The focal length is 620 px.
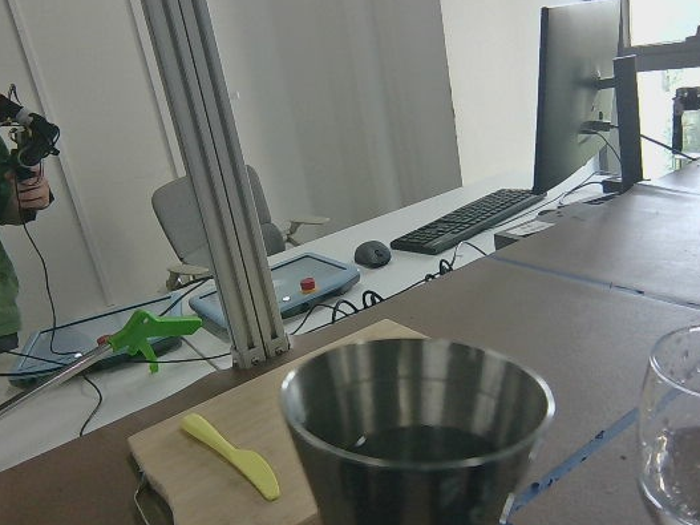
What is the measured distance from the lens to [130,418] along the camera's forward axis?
68.7 centimetres

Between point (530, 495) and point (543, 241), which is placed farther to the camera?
point (543, 241)

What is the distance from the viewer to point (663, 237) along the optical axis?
905 mm

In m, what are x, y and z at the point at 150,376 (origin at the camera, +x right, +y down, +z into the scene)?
(-0.324, 0.186, 1.009)

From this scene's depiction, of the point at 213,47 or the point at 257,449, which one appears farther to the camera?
the point at 213,47

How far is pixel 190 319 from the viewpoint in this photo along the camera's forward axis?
1055mm

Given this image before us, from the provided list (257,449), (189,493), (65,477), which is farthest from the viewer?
(65,477)

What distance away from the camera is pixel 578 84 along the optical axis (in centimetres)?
116.0

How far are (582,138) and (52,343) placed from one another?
1097 mm

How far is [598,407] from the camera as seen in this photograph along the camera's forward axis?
1.810ft

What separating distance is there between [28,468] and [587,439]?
54.4 centimetres

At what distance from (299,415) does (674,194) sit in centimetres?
106.4

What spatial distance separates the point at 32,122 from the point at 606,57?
1137mm

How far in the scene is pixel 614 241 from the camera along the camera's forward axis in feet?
3.033

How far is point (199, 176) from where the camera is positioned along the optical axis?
0.668m

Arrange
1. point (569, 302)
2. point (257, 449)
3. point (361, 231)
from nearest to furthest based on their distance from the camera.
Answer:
1. point (257, 449)
2. point (569, 302)
3. point (361, 231)

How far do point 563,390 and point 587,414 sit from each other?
44 mm

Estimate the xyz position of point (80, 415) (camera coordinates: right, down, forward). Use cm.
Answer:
(-40.1, 22.7, 92.3)

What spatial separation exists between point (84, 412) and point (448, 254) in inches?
29.59

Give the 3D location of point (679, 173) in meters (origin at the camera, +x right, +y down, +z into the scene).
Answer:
(0.644, -0.174, 1.198)

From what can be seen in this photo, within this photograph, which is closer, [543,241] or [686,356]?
[686,356]

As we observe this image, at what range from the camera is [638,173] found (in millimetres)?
1236

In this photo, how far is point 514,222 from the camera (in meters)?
1.409
